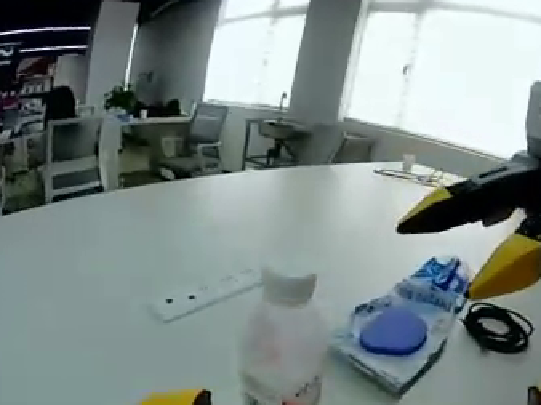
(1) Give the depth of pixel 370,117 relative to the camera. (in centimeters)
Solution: Approximately 280.8 cm
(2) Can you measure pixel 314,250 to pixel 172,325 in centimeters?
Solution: Approximately 32.5 cm
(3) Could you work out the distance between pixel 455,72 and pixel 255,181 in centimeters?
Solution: Approximately 202.4 cm
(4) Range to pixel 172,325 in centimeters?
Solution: Approximately 39.2 cm
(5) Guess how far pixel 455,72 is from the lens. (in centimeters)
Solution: Approximately 218.8 cm
